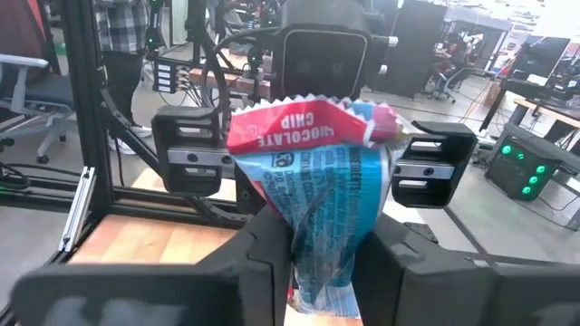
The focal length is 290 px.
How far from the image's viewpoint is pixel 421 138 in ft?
0.582

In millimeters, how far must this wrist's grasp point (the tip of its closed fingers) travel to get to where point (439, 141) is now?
109

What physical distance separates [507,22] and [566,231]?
310.1cm

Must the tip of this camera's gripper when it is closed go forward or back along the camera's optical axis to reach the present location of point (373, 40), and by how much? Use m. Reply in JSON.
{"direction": "forward", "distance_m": 0.049}

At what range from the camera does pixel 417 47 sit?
4.640m

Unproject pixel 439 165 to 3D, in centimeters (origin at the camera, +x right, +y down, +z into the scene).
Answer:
(9.2, 0.2, 17.9)

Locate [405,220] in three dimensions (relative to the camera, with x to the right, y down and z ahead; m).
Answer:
(0.299, 0.151, 0.759)

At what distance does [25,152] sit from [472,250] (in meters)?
3.264

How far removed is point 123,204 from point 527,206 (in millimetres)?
3589

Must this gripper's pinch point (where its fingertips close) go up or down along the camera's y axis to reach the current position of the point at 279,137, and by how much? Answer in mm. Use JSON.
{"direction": "up", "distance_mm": 24}

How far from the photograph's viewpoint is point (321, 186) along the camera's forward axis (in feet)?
0.233

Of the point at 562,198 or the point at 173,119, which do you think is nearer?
the point at 173,119

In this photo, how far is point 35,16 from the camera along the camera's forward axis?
2.102m

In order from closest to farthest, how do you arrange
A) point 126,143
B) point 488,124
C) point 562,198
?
point 126,143 < point 562,198 < point 488,124

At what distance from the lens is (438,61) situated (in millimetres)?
4686

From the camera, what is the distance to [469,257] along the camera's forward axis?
6.603ft

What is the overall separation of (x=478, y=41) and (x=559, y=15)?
88.4 cm

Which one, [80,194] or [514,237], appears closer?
[80,194]

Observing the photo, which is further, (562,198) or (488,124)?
(488,124)

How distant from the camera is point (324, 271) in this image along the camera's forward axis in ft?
0.282

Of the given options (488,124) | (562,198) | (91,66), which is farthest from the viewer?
(488,124)

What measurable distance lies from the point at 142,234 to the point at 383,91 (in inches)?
197.75

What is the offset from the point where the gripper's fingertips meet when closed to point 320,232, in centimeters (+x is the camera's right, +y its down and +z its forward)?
(-0.2, 0.0, -3.1)

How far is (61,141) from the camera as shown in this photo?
2.275 m

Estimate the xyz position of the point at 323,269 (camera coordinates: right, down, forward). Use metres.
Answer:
(0.010, 0.031, 0.086)

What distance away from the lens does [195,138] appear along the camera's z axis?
0.580 ft

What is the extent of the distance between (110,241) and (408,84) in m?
5.139
